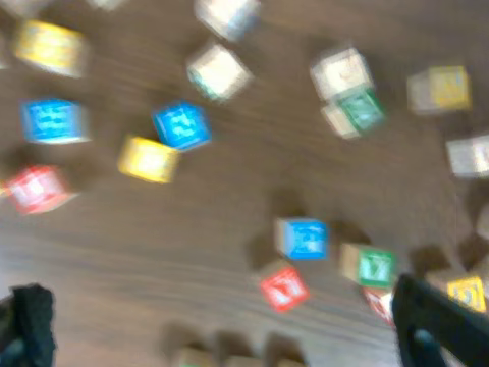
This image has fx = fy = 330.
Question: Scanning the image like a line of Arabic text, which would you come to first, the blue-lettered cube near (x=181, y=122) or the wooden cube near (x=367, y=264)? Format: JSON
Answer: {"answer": "the wooden cube"}

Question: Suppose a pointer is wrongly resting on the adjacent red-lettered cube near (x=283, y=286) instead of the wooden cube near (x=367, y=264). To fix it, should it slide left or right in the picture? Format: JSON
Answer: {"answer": "right"}

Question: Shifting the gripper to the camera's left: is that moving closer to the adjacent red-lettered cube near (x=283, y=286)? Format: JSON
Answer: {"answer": "no"}

